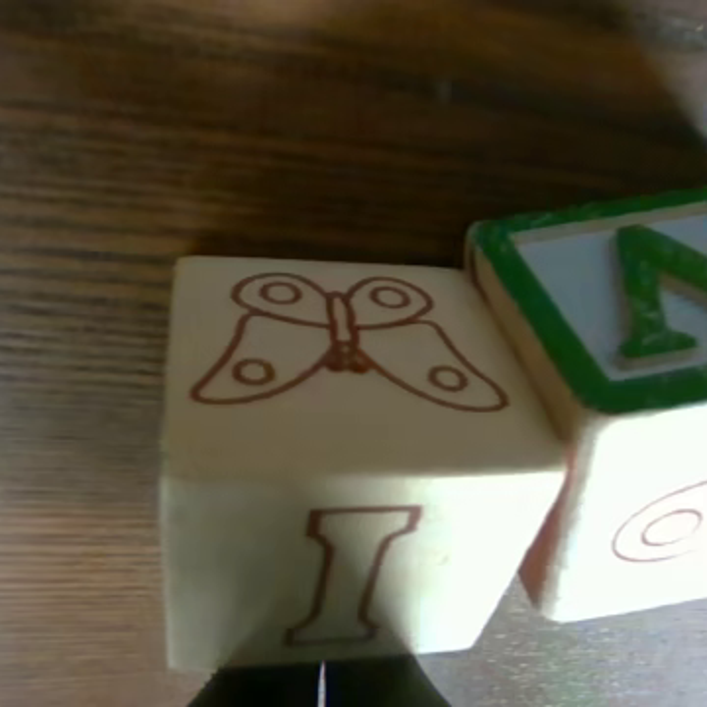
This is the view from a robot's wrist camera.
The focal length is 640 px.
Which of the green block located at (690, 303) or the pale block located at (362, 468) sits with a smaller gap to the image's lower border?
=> The pale block.
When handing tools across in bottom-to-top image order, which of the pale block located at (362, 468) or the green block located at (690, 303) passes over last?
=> The green block.
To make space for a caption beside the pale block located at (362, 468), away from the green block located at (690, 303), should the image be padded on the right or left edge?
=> Left.
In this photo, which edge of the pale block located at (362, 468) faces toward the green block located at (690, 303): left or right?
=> Right.
